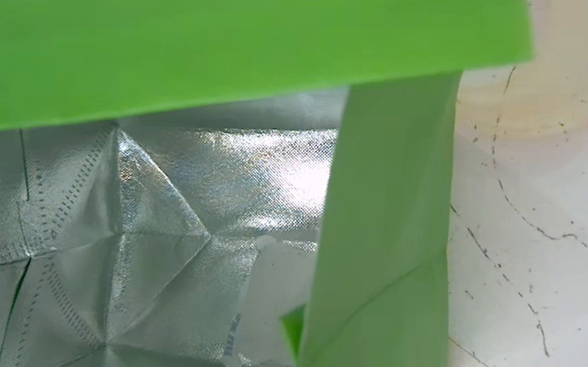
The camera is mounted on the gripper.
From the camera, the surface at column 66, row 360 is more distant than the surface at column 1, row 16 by 23.5 centimeters.
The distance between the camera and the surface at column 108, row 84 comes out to 6.9 centimeters.
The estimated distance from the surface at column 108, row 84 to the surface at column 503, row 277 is 26.7 centimeters.
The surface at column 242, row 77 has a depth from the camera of 6.2 centimeters.
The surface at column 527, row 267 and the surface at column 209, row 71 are 26.5 centimeters apart.
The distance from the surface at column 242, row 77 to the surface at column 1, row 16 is 3.9 centimeters.
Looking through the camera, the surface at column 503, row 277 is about 27.5 centimeters away.
